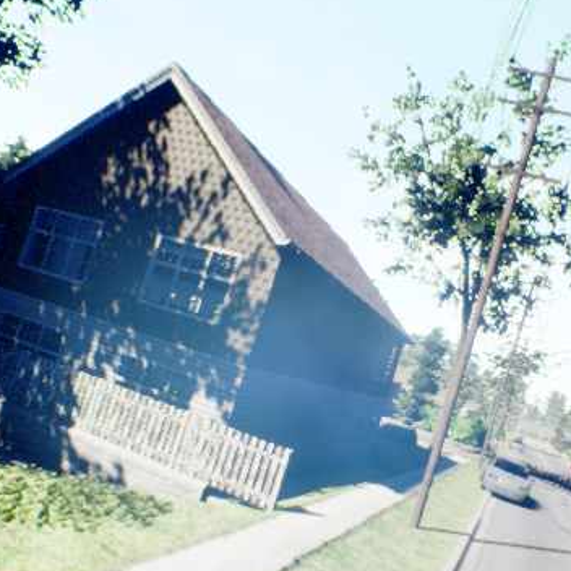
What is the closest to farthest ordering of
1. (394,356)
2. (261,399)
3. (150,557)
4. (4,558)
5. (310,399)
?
1. (4,558)
2. (150,557)
3. (261,399)
4. (310,399)
5. (394,356)

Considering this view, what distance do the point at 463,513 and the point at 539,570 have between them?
3.66 metres

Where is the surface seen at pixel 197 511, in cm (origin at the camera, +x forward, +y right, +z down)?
(894, -153, 399)

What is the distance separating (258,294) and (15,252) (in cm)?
909

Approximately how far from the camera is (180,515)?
338 inches

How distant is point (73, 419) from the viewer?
12499 millimetres

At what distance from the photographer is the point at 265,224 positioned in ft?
46.3

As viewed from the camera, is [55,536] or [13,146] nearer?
[55,536]

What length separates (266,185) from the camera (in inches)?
663

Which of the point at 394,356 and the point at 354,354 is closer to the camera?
the point at 354,354

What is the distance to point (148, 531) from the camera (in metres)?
7.55

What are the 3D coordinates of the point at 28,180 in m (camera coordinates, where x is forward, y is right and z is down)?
(18.98, -8.28, -3.26)

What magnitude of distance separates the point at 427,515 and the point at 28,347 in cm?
1323

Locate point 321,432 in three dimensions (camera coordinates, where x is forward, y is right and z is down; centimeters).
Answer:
(1956, 145, 574)

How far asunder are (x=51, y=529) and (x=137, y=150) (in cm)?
1275

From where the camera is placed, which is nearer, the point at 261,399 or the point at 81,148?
the point at 261,399

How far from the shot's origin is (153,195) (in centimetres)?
1656

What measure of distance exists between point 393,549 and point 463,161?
957 inches

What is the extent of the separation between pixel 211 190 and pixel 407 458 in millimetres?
16932

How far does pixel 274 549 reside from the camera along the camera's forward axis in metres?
7.79

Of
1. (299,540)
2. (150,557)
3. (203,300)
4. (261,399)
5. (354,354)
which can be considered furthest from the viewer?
(203,300)

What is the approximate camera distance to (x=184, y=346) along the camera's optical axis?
580 inches

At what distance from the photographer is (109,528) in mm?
7327
